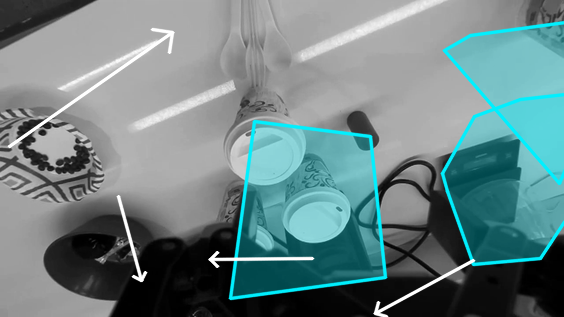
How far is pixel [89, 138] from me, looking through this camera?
approx. 455 millimeters
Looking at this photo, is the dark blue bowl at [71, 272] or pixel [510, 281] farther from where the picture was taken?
the dark blue bowl at [71, 272]
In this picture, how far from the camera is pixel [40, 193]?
approx. 474 millimeters
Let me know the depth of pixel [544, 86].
approx. 463 millimeters
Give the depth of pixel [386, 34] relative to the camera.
approx. 405 millimeters
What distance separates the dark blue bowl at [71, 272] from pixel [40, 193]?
approx. 166 millimeters
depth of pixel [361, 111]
approx. 466 millimeters
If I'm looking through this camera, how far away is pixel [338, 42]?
approx. 407 millimeters
